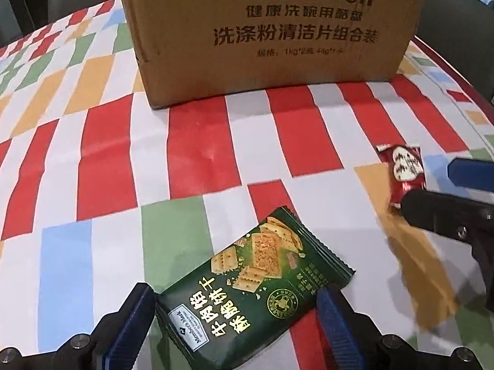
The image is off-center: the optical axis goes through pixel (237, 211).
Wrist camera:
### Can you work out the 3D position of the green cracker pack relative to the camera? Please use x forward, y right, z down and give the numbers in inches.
[4.6, 0.2, 1.4]

